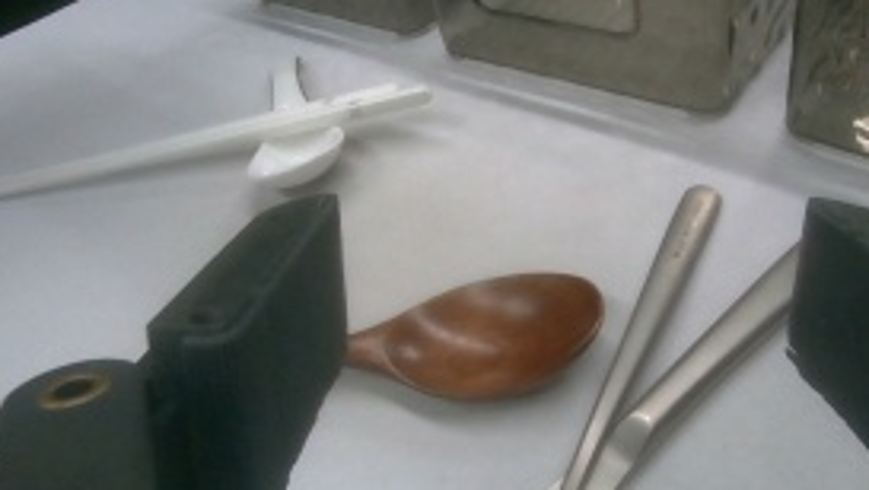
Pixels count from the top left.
Prompt: Tell me the width of the wooden spoon in the real world.
(A) 2.0 centimetres (B) 5.4 centimetres (C) 3.3 centimetres (D) 8.8 centimetres
Response: C

Prompt: What is the length of the wooden spoon at its widest or tallest, whichever is longer?
(A) 57.0 centimetres (B) 28.9 centimetres (C) 14.7 centimetres (D) 7.5 centimetres
Response: D

Prompt: Give me the depth of the wooden spoon.
(A) 90.8 centimetres (B) 42.1 centimetres (C) 195.9 centimetres (D) 19.5 centimetres
Response: D

